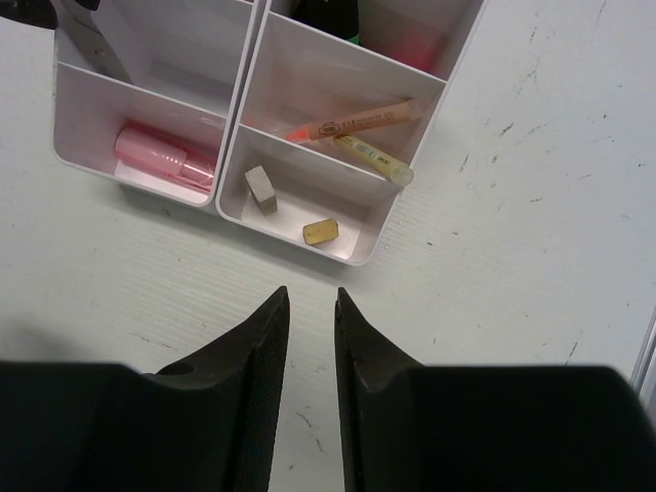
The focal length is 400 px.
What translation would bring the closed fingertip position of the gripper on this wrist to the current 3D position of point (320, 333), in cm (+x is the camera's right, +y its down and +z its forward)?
(0.0, 4.4, 15.0)

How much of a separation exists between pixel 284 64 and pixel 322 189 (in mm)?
93

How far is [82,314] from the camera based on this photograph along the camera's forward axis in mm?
289

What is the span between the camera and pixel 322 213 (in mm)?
298

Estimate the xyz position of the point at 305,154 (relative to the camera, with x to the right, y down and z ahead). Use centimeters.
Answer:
(-1.2, -5.3, 21.7)

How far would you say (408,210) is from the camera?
0.307 metres

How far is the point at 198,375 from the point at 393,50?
0.821ft

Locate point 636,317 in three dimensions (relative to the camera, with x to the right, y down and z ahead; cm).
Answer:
(24.5, 5.2, 31.6)

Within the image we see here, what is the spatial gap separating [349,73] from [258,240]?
0.136 metres

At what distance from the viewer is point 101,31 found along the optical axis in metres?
0.218

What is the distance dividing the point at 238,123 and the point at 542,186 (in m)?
0.241

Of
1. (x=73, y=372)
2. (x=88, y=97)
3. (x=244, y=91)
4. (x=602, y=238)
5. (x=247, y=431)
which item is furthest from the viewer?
(x=602, y=238)

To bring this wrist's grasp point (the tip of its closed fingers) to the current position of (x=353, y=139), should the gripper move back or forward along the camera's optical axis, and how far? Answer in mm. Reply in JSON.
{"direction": "forward", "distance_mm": 95}

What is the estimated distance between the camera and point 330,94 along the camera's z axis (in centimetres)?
24.9

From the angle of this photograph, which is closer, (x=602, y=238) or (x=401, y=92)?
(x=401, y=92)

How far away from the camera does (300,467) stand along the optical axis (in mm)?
296

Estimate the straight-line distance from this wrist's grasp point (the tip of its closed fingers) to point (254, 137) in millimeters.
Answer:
111

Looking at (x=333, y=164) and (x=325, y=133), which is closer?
(x=333, y=164)

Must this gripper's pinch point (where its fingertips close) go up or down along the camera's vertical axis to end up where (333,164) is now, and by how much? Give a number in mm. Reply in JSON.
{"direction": "up", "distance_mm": 64}

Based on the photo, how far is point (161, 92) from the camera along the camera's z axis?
0.963 feet

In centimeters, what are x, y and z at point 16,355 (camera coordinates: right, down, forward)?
(-22.4, 7.4, 28.5)

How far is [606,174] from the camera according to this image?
318mm

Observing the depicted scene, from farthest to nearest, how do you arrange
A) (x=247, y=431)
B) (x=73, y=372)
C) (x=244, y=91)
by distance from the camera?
(x=244, y=91) → (x=247, y=431) → (x=73, y=372)

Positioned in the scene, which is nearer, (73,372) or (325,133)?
(73,372)

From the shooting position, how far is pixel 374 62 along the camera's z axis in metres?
0.196

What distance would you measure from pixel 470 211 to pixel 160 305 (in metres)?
0.244

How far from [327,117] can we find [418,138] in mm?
97
